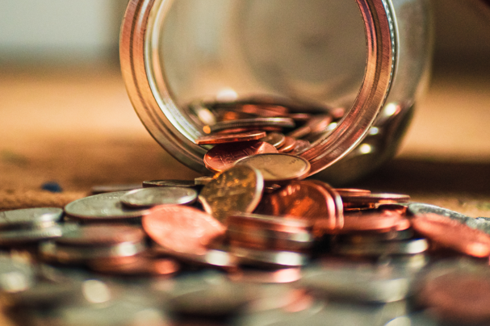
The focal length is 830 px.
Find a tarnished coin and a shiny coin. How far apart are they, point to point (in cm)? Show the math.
Tarnished coin: pixel (19, 235), depth: about 17.7 cm
Shiny coin: pixel (358, 283), depth: about 15.7 cm
Gap across the image: about 7.0 cm
Depth gap = 17.7 - 15.7 = 2.0 cm
Straight-line distance = sqrt(gap across the image^2 + depth gap^2) = sqrt(7.0^2 + 2.0^2) = 7.3 cm
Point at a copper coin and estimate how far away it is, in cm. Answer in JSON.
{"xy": [454, 235], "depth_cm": 17.7}
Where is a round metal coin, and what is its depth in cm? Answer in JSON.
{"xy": [17, 219], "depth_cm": 18.4}
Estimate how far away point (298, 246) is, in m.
0.170
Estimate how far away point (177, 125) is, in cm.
22.6
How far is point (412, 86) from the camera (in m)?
0.238
